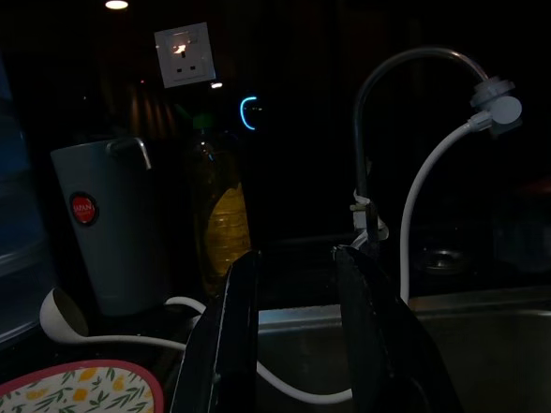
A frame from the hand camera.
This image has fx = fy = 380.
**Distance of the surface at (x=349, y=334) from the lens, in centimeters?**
9

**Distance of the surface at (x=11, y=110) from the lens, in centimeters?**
51

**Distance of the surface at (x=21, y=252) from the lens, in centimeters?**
47

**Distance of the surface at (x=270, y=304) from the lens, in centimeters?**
49

